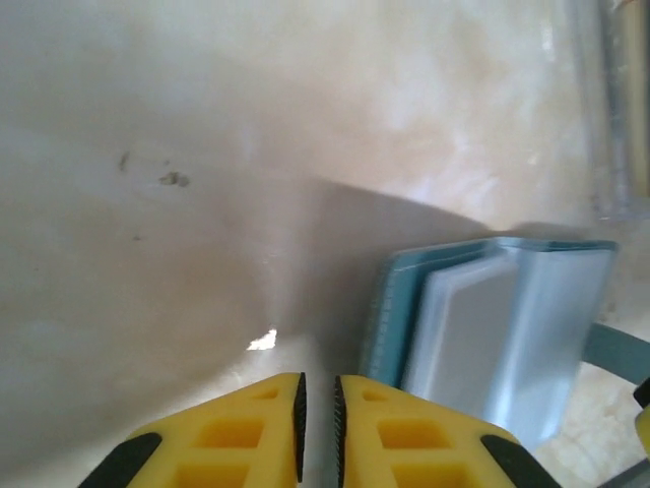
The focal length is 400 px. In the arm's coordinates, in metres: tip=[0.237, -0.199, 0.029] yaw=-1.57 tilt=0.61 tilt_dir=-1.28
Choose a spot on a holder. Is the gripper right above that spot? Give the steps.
Holder: at (488, 325)
Going straight down, the gripper lands at: (284, 357)
Gap right in the image ≈ 0.058 m
Gap up in the image ≈ 0.003 m
Image right, in the arm's axes = (cos(yaw), sin(yaw)) = (cos(-1.57), sin(-1.57)) = (0.001, -1.000)
Image up, in the arm's axes = (-sin(yaw), cos(yaw)) = (1.000, 0.001)
Move = gap right · image right + gap up · image up = 0.058 · (0.001, -1.000) + 0.003 · (1.000, 0.001) = (0.003, -0.058) m
Target = tip + move = (0.237, -0.199) + (0.003, -0.058) = (0.240, -0.257) m
Length of the move = √(0.003² + (-0.058)²) = 0.058 m
Lined up (within 0.02 m)? 0.058 ≥ 0.02, so no
